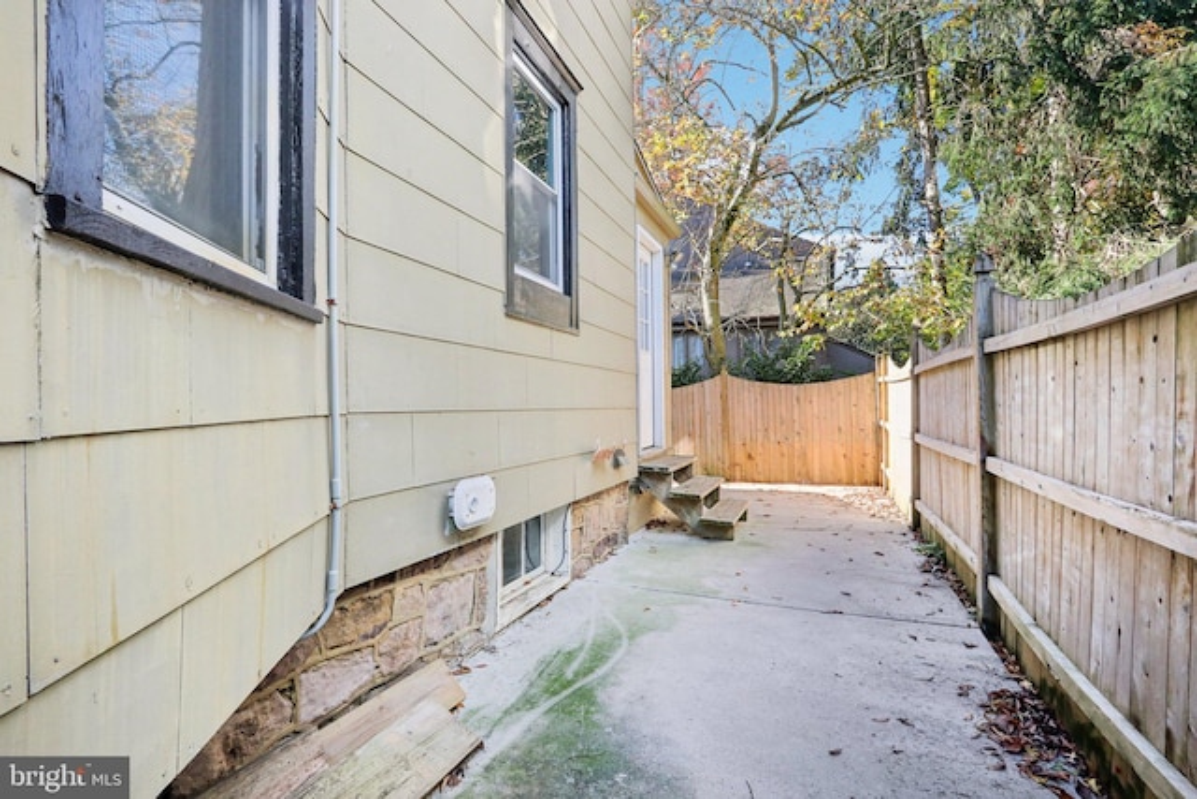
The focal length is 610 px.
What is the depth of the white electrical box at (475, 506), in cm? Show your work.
Opposite edges: (472, 476), (471, 529)
Physical size ~ 24.4 cm
Size in the image = sqrt((472 - 471)**2 + (529 - 476)**2) = 53 px
Distance from the camera = focal length * physical size / size in the image = 610 * 24.4 / 53 = 280.8 cm
